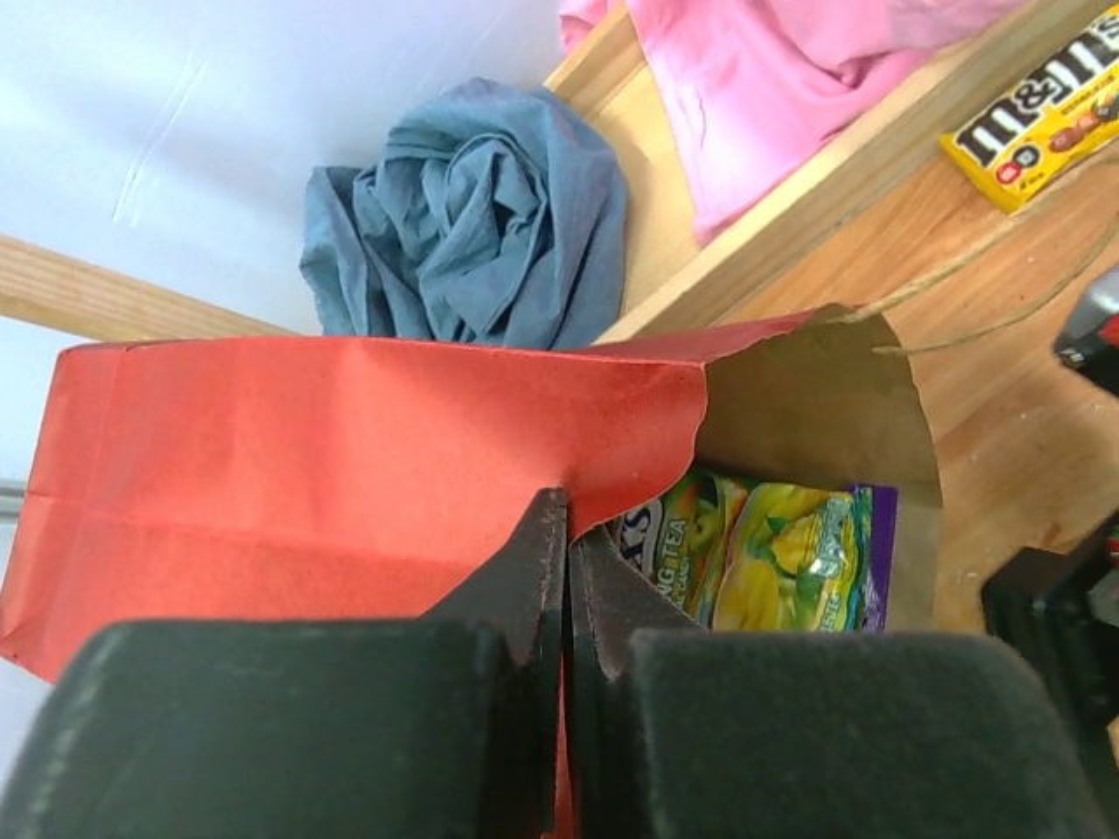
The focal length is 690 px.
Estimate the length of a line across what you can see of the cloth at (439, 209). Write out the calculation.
Real size ≈ 24.1 cm
Opposite edges: (304, 200), (625, 222)
Size in the image = √((625 − 304)² + (222 − 200)²) = 322 px
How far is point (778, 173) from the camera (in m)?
0.41
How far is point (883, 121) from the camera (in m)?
0.35
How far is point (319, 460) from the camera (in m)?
0.16
